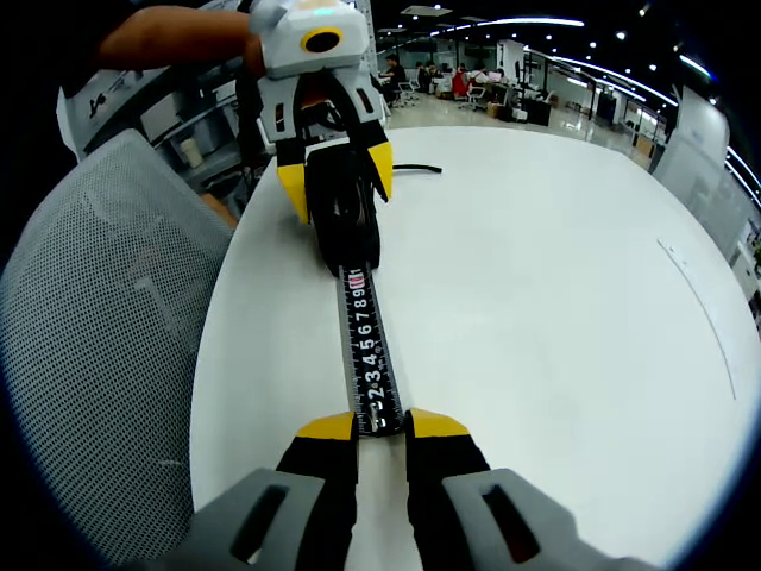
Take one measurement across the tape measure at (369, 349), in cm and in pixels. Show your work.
Actual size ≈ 2.4 cm
Endpoints: (345, 355), (387, 345)
Size in the image = √((387 - 345)² + (355 - 345)²) = 43 px
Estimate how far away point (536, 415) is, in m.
0.113
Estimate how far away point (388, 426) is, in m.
0.107
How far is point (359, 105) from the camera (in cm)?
15.8
